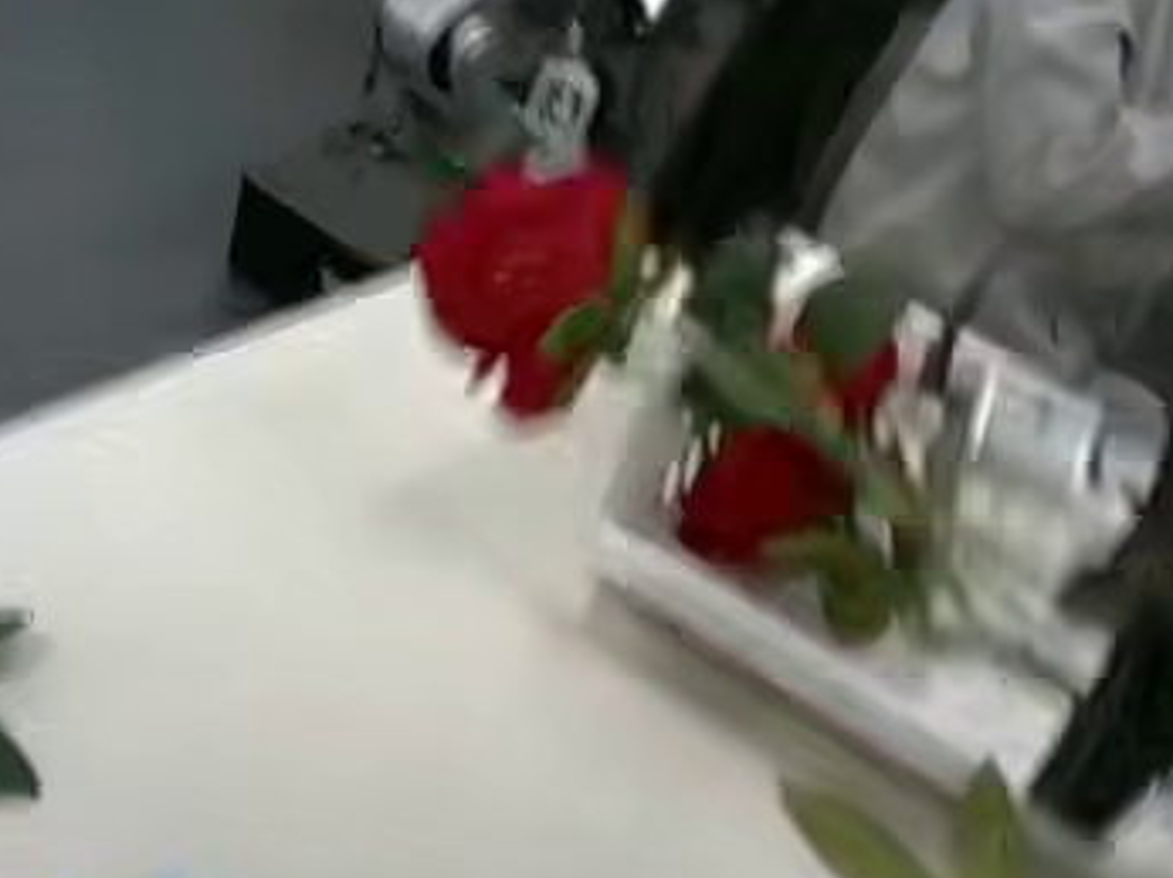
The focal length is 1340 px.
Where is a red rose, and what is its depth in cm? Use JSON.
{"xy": [744, 496], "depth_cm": 67.5}
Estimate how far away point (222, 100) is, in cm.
313.9
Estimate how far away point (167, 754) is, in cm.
49.9
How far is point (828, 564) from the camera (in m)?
0.657
